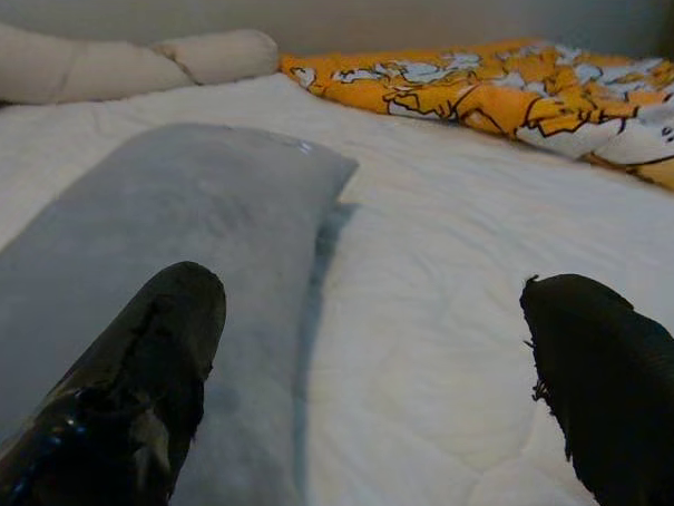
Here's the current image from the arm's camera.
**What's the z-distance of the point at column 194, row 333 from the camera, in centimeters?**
Estimated at 8.4 cm.

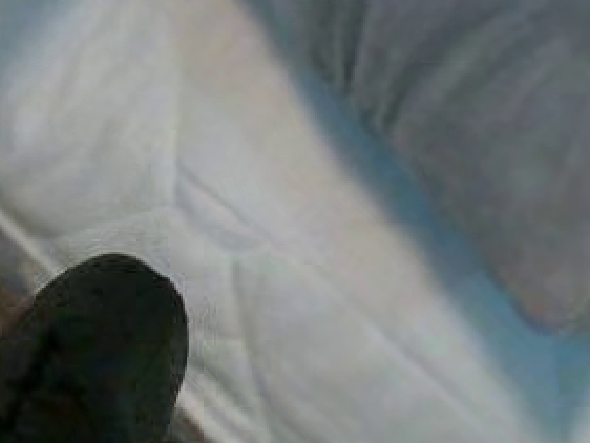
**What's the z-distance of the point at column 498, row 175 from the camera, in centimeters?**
Estimated at 20.5 cm.

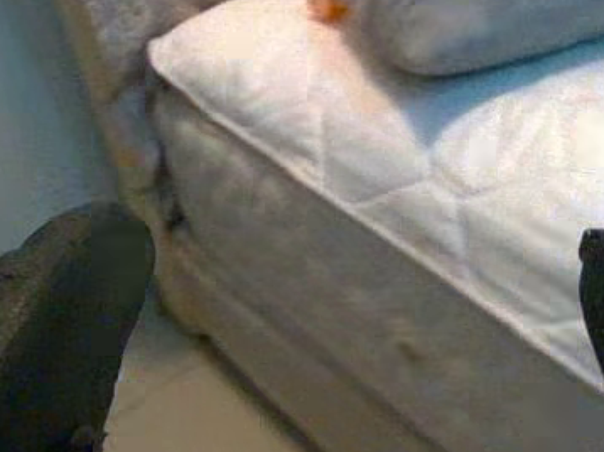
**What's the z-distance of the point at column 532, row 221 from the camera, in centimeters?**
Estimated at 47.2 cm.

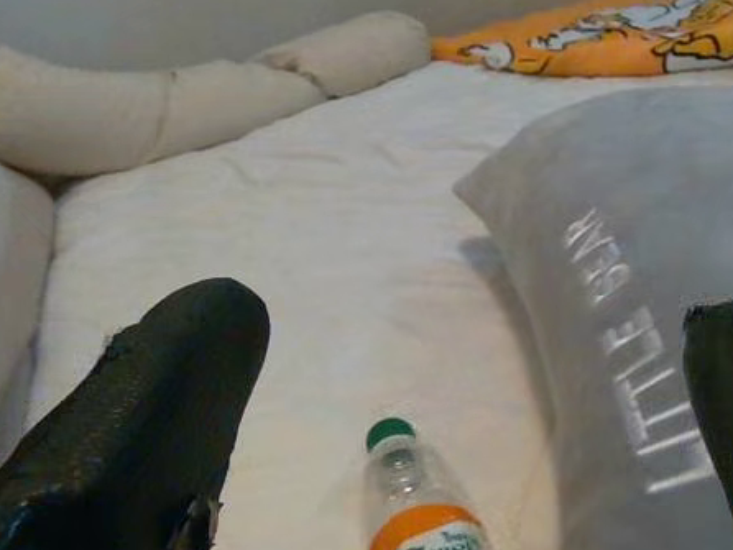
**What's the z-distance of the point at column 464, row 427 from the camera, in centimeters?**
Estimated at 41.1 cm.

